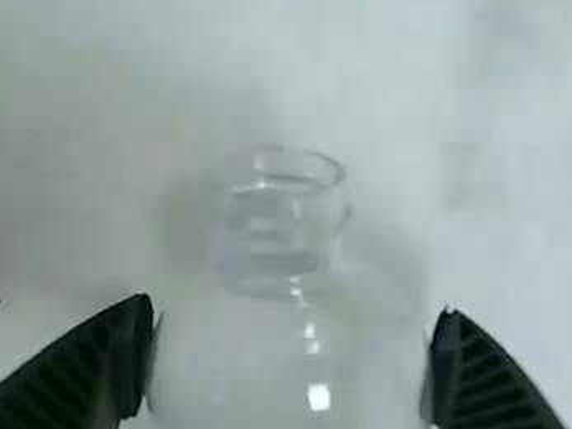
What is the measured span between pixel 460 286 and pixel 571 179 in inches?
0.99

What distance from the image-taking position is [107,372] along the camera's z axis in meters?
0.113

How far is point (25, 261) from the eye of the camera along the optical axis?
12.6cm

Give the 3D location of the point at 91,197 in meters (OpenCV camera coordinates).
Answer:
(-0.032, -0.003, 0.122)

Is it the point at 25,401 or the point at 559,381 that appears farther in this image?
the point at 559,381

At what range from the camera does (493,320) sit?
138mm

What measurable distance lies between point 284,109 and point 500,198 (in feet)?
0.129

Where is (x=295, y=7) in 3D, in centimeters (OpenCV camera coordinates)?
(0.1, -3.0, 11.1)

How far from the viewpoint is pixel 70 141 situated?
0.116m

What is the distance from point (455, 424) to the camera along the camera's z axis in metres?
0.104

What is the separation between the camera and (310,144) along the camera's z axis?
4.77 inches

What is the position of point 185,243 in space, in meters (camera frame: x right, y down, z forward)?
(-0.017, 0.005, 0.127)

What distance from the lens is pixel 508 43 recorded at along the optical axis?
0.383 feet

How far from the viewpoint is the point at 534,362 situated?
0.466ft

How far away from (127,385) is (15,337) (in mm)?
29

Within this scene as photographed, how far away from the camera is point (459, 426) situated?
10.3 cm

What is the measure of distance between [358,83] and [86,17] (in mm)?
42
